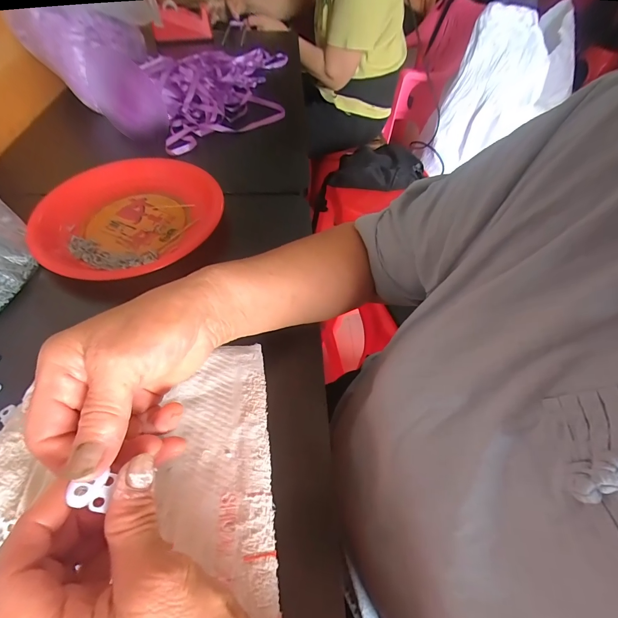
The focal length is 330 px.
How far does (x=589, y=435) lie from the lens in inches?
6.30

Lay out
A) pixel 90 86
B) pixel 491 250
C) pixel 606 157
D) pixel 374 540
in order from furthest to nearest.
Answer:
pixel 90 86, pixel 374 540, pixel 491 250, pixel 606 157

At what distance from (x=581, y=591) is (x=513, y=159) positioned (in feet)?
0.757

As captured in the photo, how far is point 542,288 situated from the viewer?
0.187m

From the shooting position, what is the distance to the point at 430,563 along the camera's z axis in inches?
8.19

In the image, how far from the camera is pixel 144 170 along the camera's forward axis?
477 mm

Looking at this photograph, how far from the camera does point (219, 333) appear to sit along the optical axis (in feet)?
0.792

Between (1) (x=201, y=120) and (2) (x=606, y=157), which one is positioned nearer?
(2) (x=606, y=157)

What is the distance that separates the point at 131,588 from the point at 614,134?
30.4 centimetres

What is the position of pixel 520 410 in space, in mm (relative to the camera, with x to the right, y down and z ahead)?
(118, 56, 184)

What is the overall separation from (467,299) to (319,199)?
88.4cm

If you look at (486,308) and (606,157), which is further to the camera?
(486,308)

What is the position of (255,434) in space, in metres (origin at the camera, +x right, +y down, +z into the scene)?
(-0.044, 0.104, 0.272)

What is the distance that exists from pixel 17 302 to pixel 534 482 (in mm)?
493

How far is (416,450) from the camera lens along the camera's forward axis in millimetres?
228

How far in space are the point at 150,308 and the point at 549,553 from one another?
0.814 feet

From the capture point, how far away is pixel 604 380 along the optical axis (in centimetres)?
16.0

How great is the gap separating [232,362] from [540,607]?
0.849 feet

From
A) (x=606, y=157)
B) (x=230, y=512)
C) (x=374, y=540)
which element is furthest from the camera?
(x=374, y=540)

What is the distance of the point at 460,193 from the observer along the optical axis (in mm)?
247

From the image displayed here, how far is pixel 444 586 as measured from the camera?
0.196 metres

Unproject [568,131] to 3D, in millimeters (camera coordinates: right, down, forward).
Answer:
(146, -100, 186)

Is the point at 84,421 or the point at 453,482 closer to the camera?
the point at 84,421
